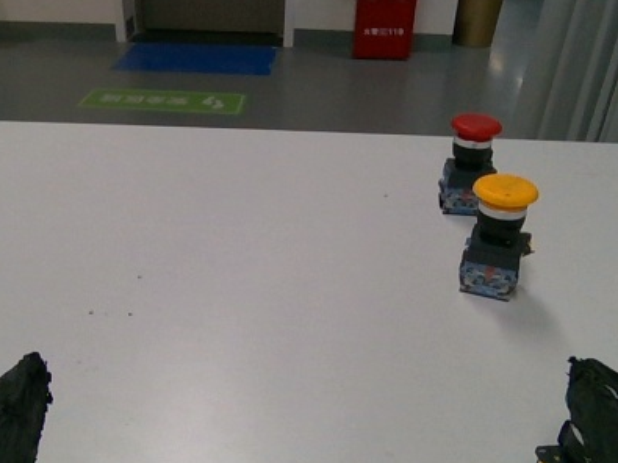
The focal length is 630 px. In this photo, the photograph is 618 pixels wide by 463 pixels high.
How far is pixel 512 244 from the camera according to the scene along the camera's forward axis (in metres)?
0.394

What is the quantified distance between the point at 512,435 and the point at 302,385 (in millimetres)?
107

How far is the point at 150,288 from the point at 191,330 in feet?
0.169

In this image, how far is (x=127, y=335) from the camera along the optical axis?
0.360 metres

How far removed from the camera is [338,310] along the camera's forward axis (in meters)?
0.396

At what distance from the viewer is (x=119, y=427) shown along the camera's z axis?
301mm

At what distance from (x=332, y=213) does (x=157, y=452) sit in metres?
0.260

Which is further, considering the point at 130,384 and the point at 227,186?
the point at 227,186

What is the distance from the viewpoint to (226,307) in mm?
391

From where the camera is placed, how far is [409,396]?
0.337 meters

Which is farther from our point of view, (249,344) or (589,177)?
(589,177)

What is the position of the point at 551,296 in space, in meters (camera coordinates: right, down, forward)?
(0.158, 0.043, 0.426)

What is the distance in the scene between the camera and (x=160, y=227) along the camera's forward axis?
0.470 m

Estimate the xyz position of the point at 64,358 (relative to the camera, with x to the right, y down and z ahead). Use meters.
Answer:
(-0.138, 0.072, 0.340)

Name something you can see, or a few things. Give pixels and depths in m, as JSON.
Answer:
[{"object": "table", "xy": [215, 369], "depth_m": 0.342}, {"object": "yellow button", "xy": [501, 236], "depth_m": 0.392}]

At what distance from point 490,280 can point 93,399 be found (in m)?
0.251

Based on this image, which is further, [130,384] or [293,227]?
[293,227]

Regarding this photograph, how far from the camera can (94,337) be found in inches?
14.05
